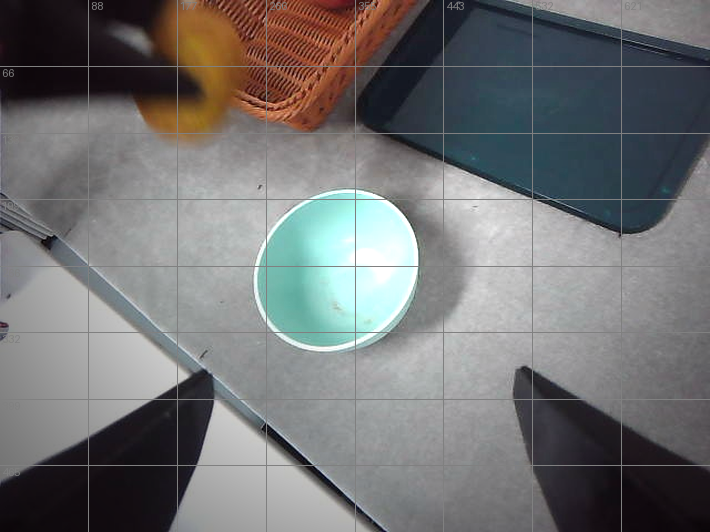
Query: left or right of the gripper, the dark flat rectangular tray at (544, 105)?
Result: I'd say right.
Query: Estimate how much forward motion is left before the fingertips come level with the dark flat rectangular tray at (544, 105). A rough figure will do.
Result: About 13 inches along the axis.
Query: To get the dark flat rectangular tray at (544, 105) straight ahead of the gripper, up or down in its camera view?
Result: Up, in the image.
